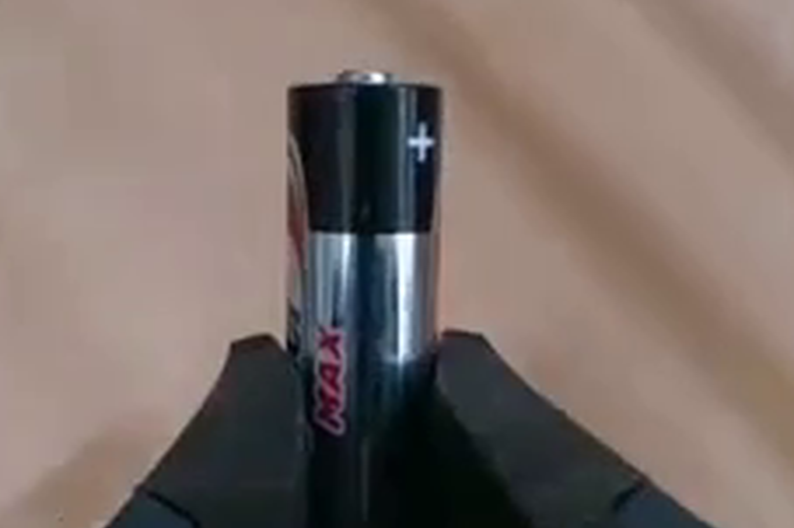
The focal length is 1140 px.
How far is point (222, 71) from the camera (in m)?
0.260
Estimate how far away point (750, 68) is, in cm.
24.2
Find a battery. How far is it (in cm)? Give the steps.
Pixel: (358, 117)
Edges: (292, 353), (435, 353)
Size in the image = 435 - 292 = 143 px
Physical size ≈ 1.2 cm
Depth = focal length × physical size / size in the image = 1140 × 1.2 / 143 = 9.6 cm
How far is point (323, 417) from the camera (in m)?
0.095
